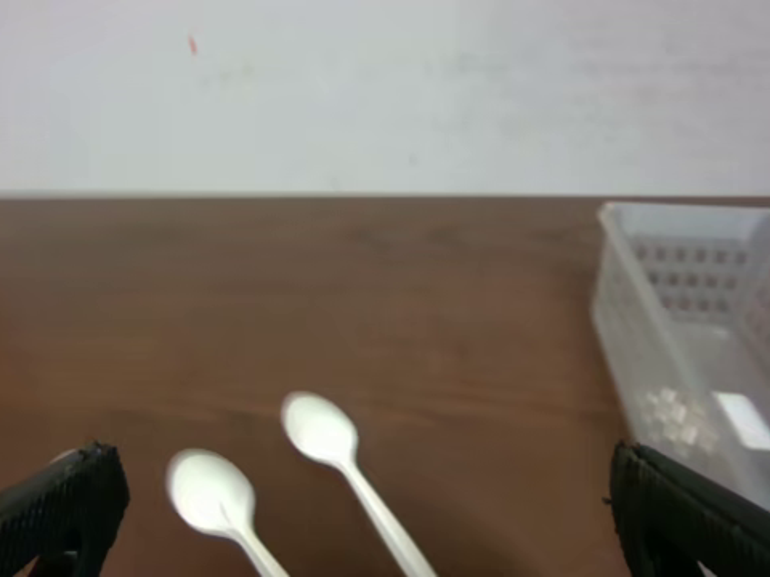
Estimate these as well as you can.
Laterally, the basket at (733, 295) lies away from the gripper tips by 0.263 m right.
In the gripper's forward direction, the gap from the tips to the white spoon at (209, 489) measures 0.132 m.
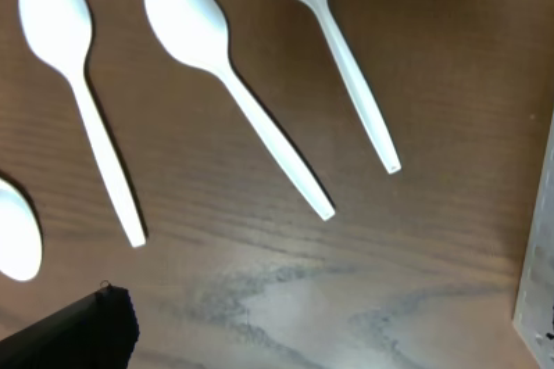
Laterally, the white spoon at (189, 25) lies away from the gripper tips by 0.083 m left.
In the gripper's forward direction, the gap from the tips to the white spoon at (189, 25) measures 0.184 m.
